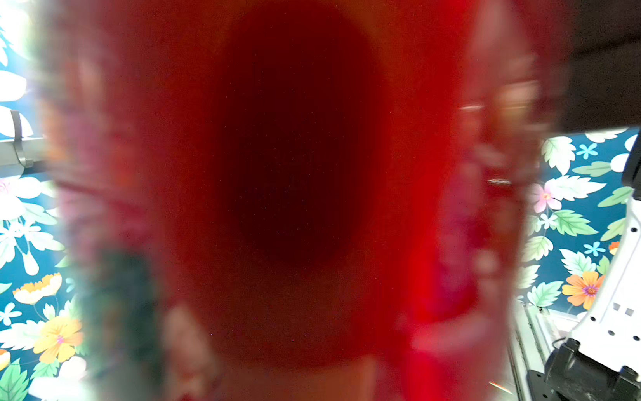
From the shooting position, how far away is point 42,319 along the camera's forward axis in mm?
424

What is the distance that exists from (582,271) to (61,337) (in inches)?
43.00

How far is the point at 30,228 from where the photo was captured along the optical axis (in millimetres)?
401

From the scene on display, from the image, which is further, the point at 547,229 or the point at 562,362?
the point at 547,229

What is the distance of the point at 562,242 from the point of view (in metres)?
0.62

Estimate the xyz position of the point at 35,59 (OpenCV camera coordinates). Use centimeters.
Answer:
(-41.2, -19.1, 35.1)

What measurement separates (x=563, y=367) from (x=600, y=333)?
0.06 meters

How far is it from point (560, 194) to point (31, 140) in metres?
0.98

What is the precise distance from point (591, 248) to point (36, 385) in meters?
1.13

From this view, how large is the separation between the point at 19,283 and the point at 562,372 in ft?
2.69

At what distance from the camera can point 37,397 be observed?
0.42 meters

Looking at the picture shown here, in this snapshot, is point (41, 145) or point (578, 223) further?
point (578, 223)

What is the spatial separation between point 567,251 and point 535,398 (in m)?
0.33

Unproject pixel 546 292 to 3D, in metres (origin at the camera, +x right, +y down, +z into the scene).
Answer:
(0.535, 0.207, 0.655)

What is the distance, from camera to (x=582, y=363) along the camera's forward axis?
0.34m

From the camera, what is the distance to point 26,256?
15.73 inches

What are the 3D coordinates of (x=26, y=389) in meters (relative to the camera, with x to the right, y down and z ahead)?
(-0.520, 0.314, 0.408)

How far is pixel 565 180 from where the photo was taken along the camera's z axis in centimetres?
58.8

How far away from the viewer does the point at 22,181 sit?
1.263 ft

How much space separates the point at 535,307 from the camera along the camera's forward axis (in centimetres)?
66.9

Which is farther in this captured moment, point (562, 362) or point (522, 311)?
point (522, 311)
